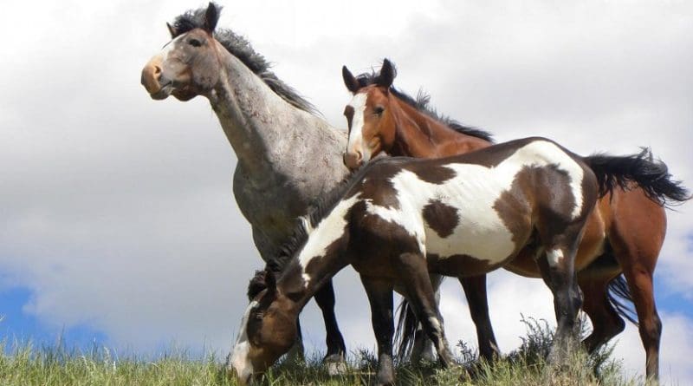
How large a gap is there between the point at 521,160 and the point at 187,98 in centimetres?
287

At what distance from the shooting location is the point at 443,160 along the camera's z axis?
8.70 m

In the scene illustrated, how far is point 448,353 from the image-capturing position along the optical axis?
809cm

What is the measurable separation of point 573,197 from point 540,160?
1.25ft

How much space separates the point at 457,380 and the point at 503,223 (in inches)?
48.0

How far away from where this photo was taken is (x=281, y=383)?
8836mm

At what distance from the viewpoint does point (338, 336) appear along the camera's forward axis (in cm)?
970

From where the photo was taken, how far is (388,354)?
333 inches

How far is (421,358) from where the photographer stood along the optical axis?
9.76 metres

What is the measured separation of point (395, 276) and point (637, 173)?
2448 mm

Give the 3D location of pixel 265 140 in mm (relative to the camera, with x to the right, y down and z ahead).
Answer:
(-678, -435, 9570)

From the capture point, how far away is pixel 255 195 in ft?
31.2

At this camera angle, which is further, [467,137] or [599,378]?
[467,137]

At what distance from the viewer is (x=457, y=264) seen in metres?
8.45

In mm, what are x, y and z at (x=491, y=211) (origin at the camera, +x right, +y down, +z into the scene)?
(1064, 133, 8383)

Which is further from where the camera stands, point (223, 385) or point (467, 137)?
point (467, 137)

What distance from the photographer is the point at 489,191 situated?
845 cm

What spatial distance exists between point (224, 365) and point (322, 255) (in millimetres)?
1176

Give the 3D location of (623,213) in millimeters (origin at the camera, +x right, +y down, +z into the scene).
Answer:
(2406, 181, 9938)

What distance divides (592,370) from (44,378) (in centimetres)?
424
